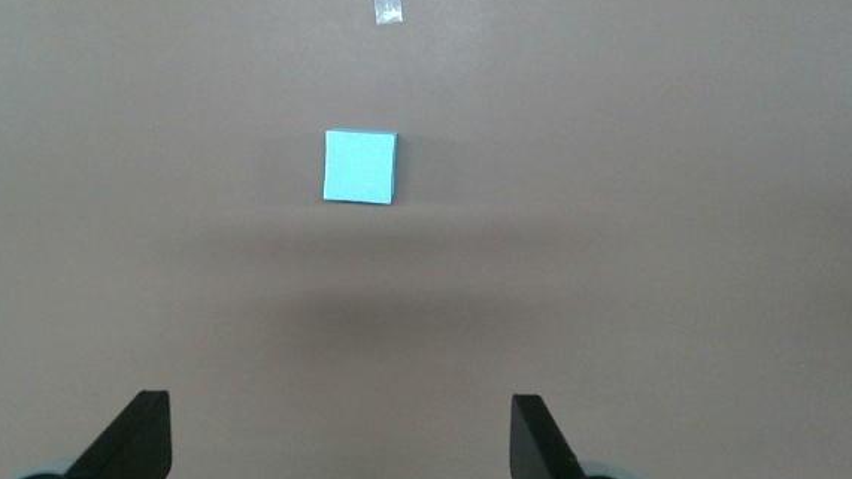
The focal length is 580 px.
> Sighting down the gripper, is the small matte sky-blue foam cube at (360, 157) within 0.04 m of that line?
No
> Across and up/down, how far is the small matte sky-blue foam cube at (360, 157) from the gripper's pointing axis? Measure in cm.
left by 0.7; up by 5.8
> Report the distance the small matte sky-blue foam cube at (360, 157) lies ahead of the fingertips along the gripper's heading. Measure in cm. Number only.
34.5
